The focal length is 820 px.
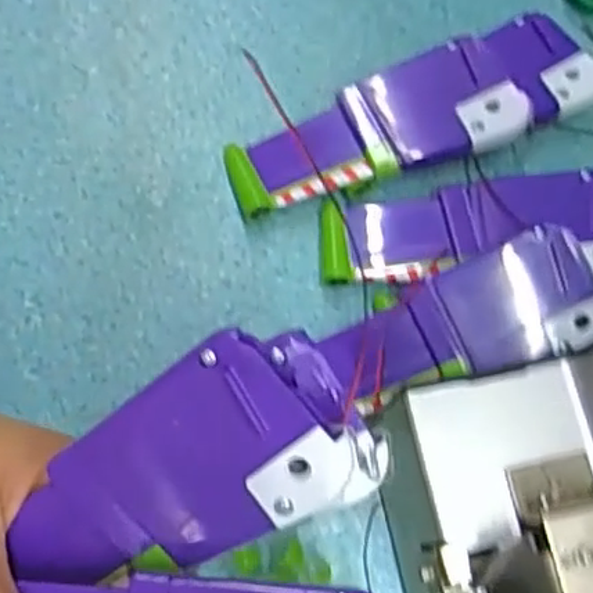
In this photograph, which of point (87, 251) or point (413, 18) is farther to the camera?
point (413, 18)

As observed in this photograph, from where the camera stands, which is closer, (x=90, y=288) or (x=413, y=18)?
(x=90, y=288)

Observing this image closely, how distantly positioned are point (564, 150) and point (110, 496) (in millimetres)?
261

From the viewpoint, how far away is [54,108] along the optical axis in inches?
14.18

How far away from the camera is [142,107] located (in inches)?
14.30

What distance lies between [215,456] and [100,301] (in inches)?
5.81

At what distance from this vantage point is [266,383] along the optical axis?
0.655 ft

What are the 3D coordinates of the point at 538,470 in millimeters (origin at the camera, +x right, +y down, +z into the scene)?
(70, 51, 242)

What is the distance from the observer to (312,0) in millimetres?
385

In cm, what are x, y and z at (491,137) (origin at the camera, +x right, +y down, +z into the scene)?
(7.8, -6.4, 34.0)

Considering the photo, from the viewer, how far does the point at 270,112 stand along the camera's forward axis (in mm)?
361

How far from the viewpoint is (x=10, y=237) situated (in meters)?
0.338

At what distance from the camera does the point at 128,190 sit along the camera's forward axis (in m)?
0.349

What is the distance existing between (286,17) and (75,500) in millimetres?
256

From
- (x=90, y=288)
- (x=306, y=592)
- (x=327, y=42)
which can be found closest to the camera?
(x=306, y=592)

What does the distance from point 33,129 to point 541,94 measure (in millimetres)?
219

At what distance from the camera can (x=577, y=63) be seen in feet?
1.197

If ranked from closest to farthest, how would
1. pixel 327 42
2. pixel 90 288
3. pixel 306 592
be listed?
pixel 306 592 → pixel 90 288 → pixel 327 42

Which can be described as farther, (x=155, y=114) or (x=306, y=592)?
(x=155, y=114)

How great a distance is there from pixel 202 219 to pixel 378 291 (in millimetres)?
80

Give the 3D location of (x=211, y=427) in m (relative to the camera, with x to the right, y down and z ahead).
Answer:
(-0.021, 0.033, 0.201)

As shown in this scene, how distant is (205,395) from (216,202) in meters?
0.163

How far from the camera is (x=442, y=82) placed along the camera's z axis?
350 millimetres
